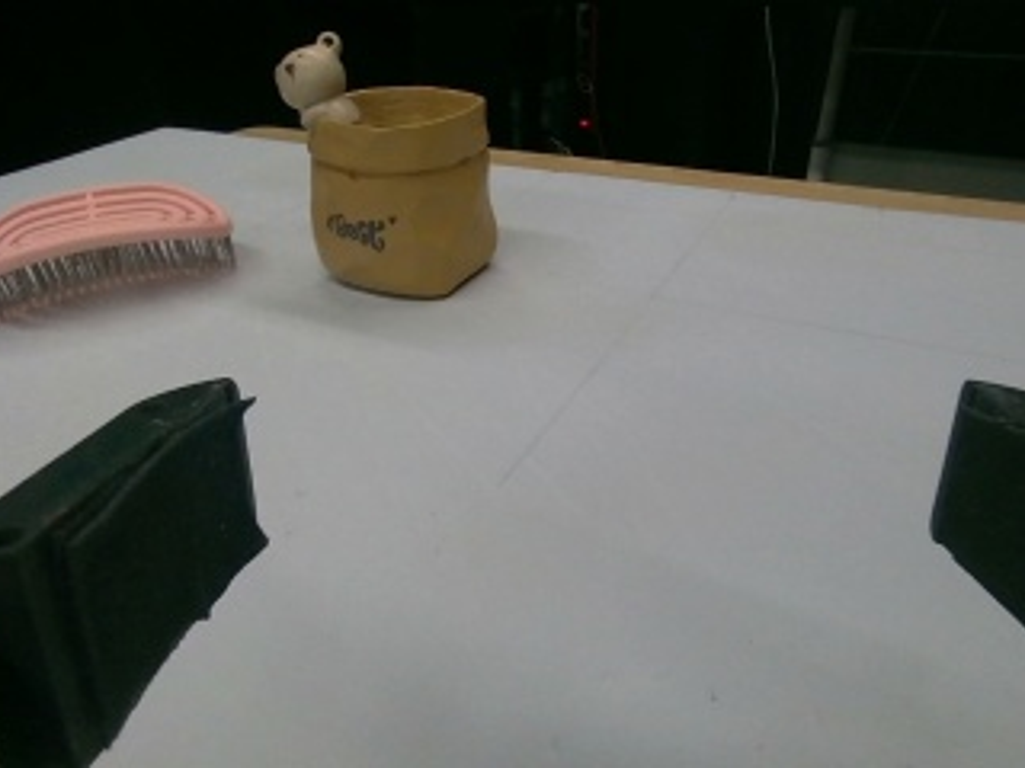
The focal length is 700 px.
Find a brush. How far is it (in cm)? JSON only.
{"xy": [81, 241], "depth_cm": 31.3}
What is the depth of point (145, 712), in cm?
15.2
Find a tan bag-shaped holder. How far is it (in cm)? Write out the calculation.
Location: (401, 193)
Opposite edges: (311, 196), (487, 188)
Span in the image = sqrt((487 - 311)^2 + (196 - 188)^2) = 176 px
Actual span ≈ 7.7 cm
Distance from the camera = focal length * actual span / span in the image = 700 * 7.7 / 176 = 30.6 cm
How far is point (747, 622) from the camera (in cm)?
16.5
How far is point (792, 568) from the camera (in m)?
0.178
